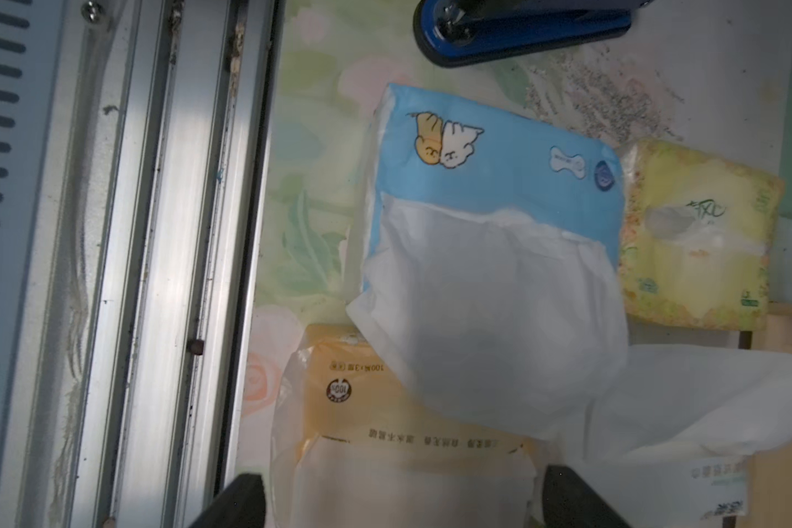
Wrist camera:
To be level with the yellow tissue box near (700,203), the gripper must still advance 16 centimeters.
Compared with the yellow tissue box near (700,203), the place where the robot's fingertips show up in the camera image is lower.
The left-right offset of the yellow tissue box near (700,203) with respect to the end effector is 18 centimeters to the right.
